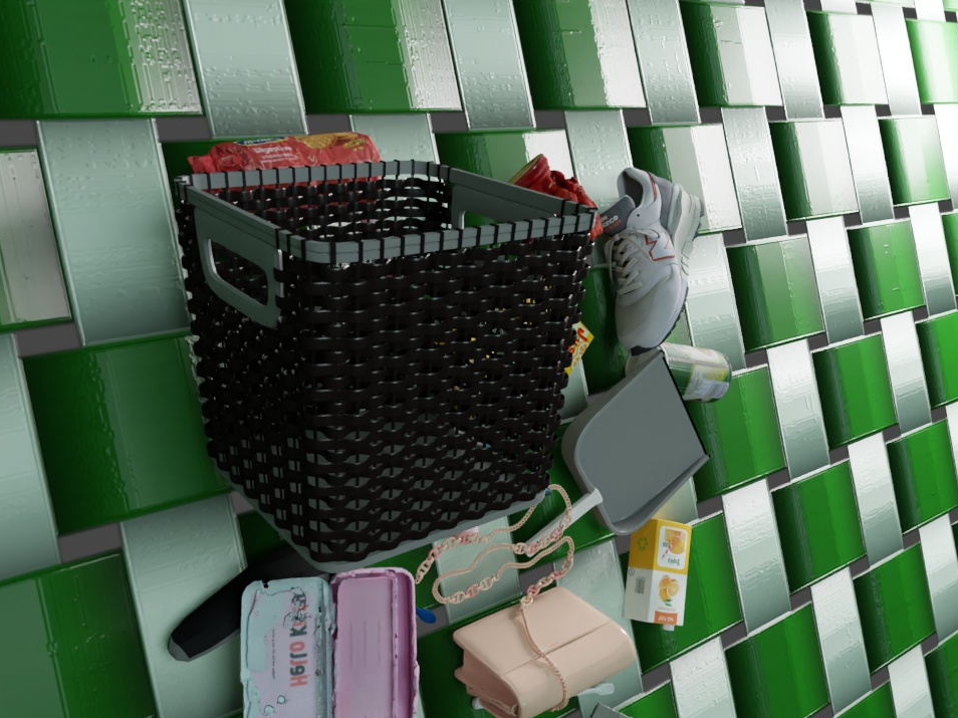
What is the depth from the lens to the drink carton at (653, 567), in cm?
107.5
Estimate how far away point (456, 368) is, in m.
0.90
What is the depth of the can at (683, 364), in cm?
110.6
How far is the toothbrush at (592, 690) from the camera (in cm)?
98.4
